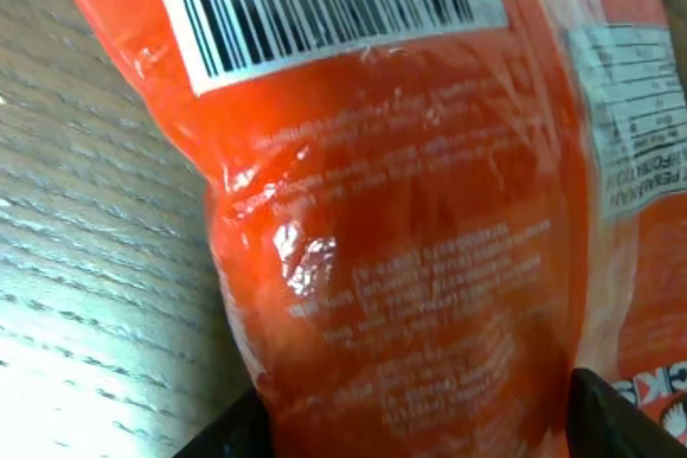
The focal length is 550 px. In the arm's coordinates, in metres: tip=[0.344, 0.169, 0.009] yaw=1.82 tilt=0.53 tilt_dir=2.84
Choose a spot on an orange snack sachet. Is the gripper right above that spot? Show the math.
Orange snack sachet: at (410, 86)
Spot straight below the gripper: (409, 425)
Gap right in the image: about -0.006 m
Gap up in the image: about 0.053 m
Image right, in the arm's axes = (cos(yaw), sin(yaw)) = (cos(1.82), sin(1.82)) = (-0.247, 0.969)
Image up, in the arm's axes = (-sin(yaw), cos(yaw)) = (-0.969, -0.247)
Move = gap right * image right + gap up * image up = -0.006 * (-0.247, 0.969) + 0.053 * (-0.969, -0.247) = (-0.050, -0.019) m
Goal = tip + move = (0.344, 0.169) + (-0.050, -0.019) = (0.294, 0.150) m
Length of the move = sqrt((-0.050)^2 + (-0.019)^2) = 0.053 m
Lined up (within 0.02 m)? 0.053 >= 0.02, so no
